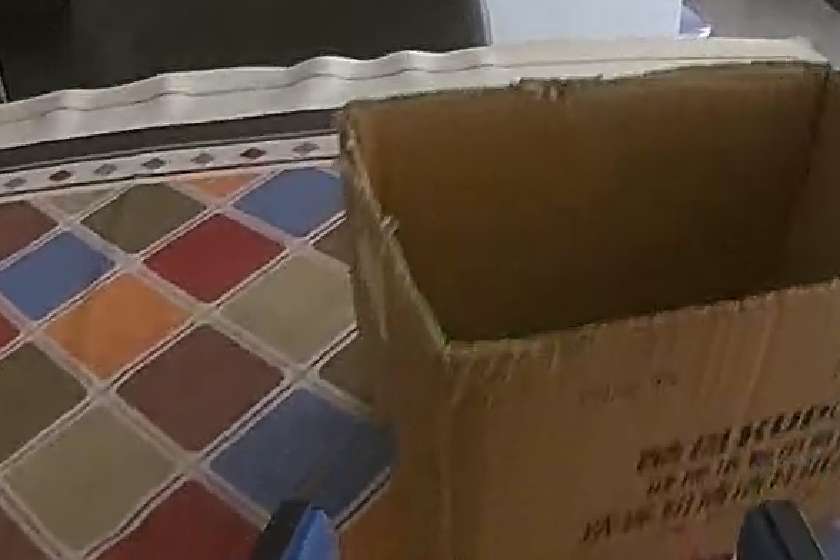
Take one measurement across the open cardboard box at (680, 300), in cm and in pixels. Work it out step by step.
Real size: about 20.1 cm
Edges: (655, 69), (709, 554)
Size in pixels = sqrt((709 - 655)^2 + (554 - 69)^2) = 488 px
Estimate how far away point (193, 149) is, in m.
0.593
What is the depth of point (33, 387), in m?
0.404
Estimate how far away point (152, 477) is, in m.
0.368
